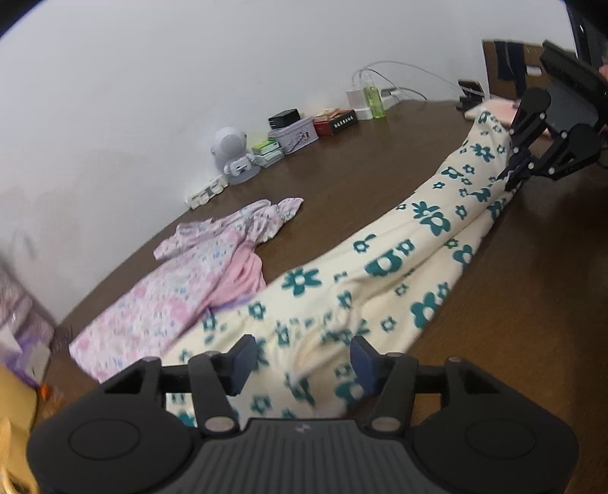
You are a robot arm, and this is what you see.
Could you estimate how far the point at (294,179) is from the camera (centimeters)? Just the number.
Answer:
52.3
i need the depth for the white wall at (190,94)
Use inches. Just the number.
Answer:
19.7
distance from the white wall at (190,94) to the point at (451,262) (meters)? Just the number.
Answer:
0.598
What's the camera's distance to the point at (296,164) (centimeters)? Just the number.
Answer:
57.1
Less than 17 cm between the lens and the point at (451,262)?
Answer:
No.
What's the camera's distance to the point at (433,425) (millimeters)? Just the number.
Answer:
55
